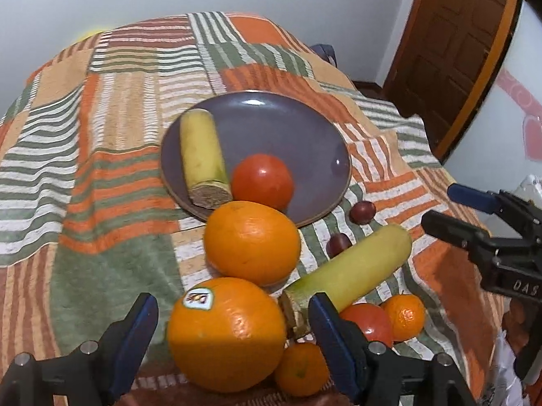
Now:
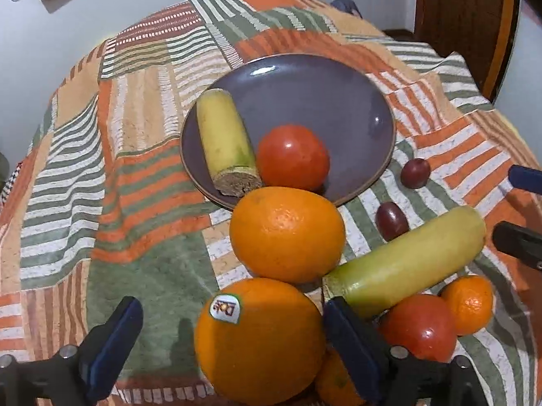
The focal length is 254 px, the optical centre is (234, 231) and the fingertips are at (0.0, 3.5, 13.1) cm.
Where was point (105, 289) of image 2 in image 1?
[71, 276]
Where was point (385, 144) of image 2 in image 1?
[340, 184]
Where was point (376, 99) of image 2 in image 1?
[338, 146]
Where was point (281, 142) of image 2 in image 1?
[257, 168]
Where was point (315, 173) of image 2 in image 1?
[281, 198]
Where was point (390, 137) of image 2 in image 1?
[345, 179]
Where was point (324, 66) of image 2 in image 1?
[298, 109]
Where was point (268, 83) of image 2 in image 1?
[247, 114]
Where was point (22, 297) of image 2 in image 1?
out of view
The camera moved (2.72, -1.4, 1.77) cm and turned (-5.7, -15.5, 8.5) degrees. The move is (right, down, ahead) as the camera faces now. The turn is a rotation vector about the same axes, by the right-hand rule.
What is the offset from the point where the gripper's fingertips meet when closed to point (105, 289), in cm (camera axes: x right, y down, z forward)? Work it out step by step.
In image 1: (71, 276)
Lens distortion: too large to triangulate
Depth: about 17.3 cm
Right of the camera: about -9.9 cm
Down from the camera: about 4.5 cm
From the fingertips = (right, down, depth) - fingertips = (-9.9, 4.5, 17.3) - (0.0, 3.5, 13.1) = (-9.9, 1.0, 4.2) cm
If I closed now, would that point be between the fingertips? no
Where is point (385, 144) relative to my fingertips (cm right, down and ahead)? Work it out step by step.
In image 1: (340, 184)
Lens distortion: too large to triangulate
Depth: about 16.3 cm
Right of the camera: about 11.7 cm
Down from the camera: about -6.8 cm
From the fingertips = (right, down, depth) - fingertips = (11.7, -6.8, 16.3) - (0.0, 3.5, 13.1) = (11.7, -10.3, 3.2) cm
If I closed now, would that point be between the fingertips? no
